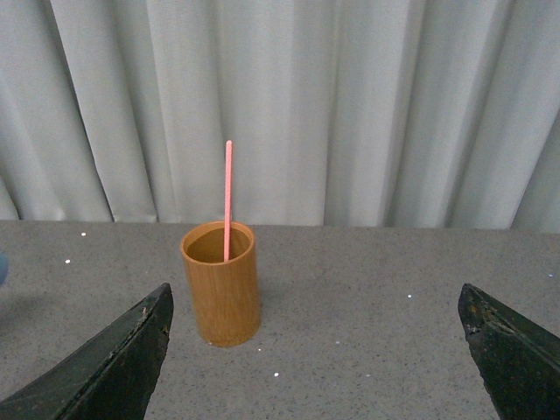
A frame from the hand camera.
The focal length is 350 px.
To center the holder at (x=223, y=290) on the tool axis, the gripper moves 6.9 cm to the left and 18.4 cm down.
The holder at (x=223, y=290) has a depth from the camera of 36.9 cm.
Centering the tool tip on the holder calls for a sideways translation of 6.9 cm to the left.
